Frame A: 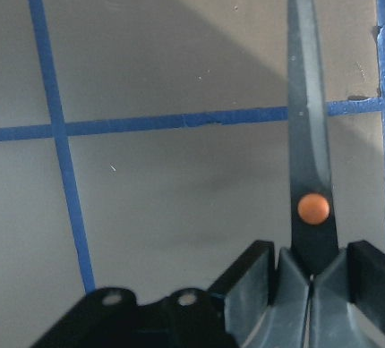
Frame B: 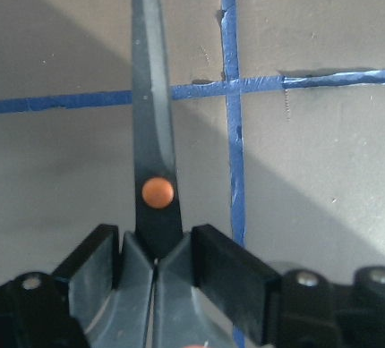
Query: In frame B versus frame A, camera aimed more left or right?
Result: right
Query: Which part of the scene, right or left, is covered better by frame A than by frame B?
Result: left
